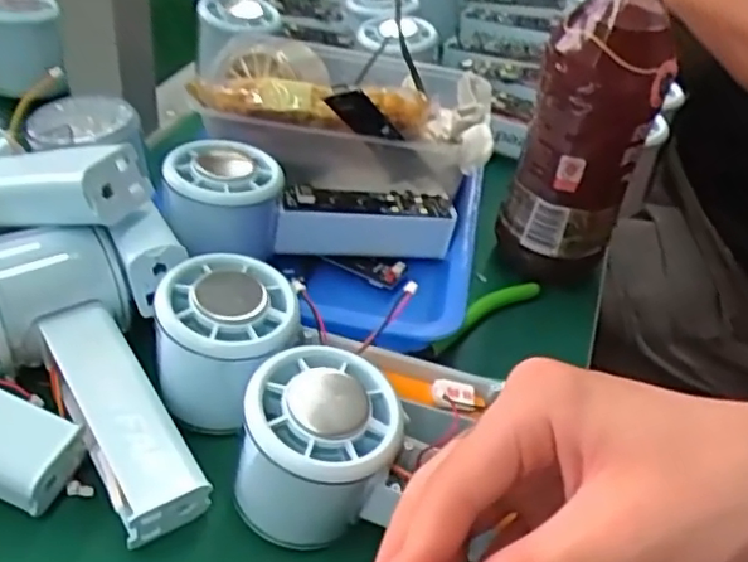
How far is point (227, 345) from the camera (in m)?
0.29
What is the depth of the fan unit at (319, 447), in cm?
28.1
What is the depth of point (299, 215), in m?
0.37
